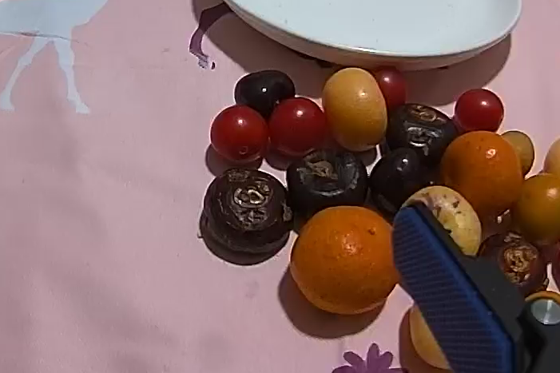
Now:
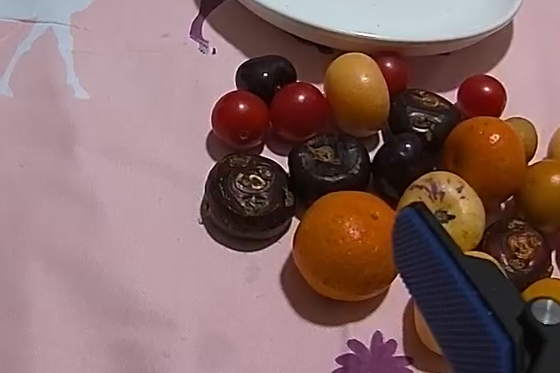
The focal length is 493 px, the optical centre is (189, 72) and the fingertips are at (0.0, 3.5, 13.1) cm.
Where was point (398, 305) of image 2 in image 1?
[394, 318]
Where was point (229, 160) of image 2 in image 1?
[228, 176]
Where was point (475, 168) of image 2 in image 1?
[472, 182]
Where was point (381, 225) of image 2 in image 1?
[378, 240]
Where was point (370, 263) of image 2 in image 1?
[367, 278]
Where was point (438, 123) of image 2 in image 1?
[435, 137]
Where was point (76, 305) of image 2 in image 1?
[78, 319]
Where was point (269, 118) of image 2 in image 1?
[268, 133]
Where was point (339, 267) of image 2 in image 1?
[336, 283]
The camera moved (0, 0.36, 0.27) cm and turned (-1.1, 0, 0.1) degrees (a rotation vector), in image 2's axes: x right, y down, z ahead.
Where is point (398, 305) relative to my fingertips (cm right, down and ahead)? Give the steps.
Same point in image 1: (394, 318)
Lens distortion: too large to triangulate
Depth by eye ~ 17.9 cm
Right of the camera ~ 8.9 cm
Down from the camera ~ 9.9 cm
From the fingertips = (right, down, depth) - fingertips = (8.9, 9.9, 17.9) - (0.0, 3.5, 13.1) = (8.9, 6.4, 4.8) cm
Between the fingers? no
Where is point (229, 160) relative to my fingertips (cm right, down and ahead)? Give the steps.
Same point in image 1: (228, 176)
Lens distortion: small
Without the rotation = (228, 176) rotated by (1.1, 0, -0.1) degrees = (228, 166)
Disparity in y = 166 - 160 = 6 px, too small to triangulate
Depth by eye ~ 22.4 cm
Right of the camera = (x - centre x) * depth / focal length = (229 - 189) * 22.4 / 493 = 1.8 cm
Down from the camera = (y - centre y) * depth / focal length = (160 - 72) * 22.4 / 493 = 4.0 cm
From the fingertips = (right, down, depth) - fingertips = (1.8, 4.0, 22.4) - (0.0, 3.5, 13.1) = (1.8, 0.5, 9.3) cm
Between the fingers? no
